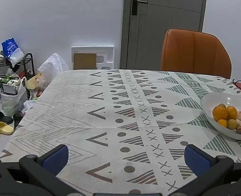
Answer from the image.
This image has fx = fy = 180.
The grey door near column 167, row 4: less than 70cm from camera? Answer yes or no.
no
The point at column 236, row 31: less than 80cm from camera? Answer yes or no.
no
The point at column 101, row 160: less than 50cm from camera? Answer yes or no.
yes
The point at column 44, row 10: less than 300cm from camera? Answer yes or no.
yes
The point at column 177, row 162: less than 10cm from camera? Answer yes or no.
no
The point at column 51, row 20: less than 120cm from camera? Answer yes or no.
no
